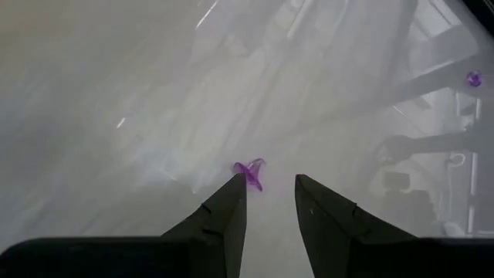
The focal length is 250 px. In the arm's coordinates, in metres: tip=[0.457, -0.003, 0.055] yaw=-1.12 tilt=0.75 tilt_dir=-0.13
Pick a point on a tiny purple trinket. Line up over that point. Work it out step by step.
Tiny purple trinket: at (251, 171)
Spot straight below the gripper: (226, 192)
Offset right in the image ≈ 0.016 m
Offset up in the image ≈ 0.013 m
Image right, in the arm's axes = (cos(yaw), sin(yaw)) = (cos(-1.12), sin(-1.12)) = (0.436, -0.900)
Image up, in the arm's axes = (-sin(yaw), cos(yaw)) = (0.900, 0.436)
Move = offset right × image right + offset up × image up = 0.016 × (0.436, -0.900) + 0.013 × (0.900, 0.436) = (0.019, -0.009) m
New position = tip + move = (0.457, -0.003) + (0.019, -0.009) = (0.476, -0.012) m
Distance to move = √(0.019² + (-0.009)²) = 0.021 m
Lined up before the move (within 0.02 m)? 0.021 ≥ 0.02, so no
